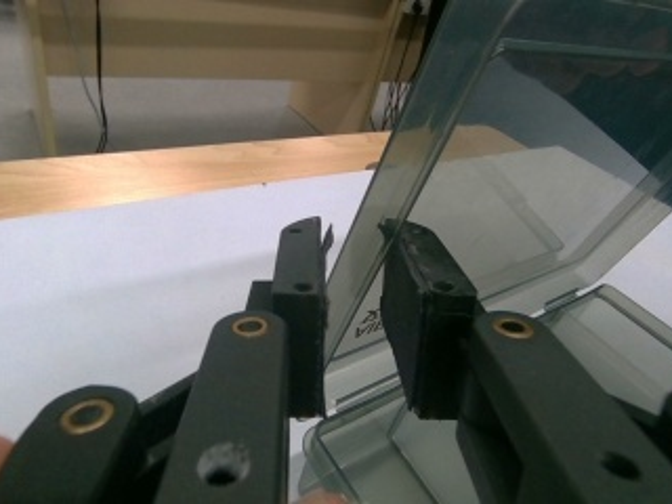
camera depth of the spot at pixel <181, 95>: 2.08 meters
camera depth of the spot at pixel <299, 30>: 1.49 meters
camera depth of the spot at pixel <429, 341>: 0.08 meters
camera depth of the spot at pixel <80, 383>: 0.18 meters
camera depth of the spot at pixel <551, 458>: 0.05 meters
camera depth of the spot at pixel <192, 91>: 2.14 meters
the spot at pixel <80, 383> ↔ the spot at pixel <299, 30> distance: 1.53 meters
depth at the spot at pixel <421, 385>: 0.08 meters
